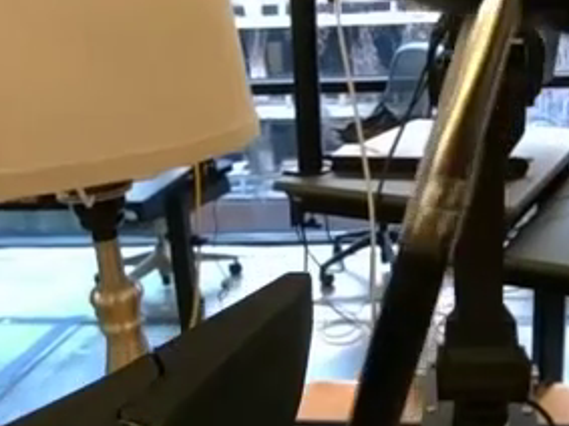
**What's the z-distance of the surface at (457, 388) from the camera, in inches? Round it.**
23 in from the camera.

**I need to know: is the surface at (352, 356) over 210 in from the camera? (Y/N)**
N

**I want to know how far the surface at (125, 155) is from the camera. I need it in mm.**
419 mm from the camera.

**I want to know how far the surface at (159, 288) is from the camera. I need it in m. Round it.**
3.22 m, roughly.

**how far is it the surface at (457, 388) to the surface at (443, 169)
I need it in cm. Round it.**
It's about 55 cm.

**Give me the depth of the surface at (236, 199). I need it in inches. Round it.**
It's about 136 in away.

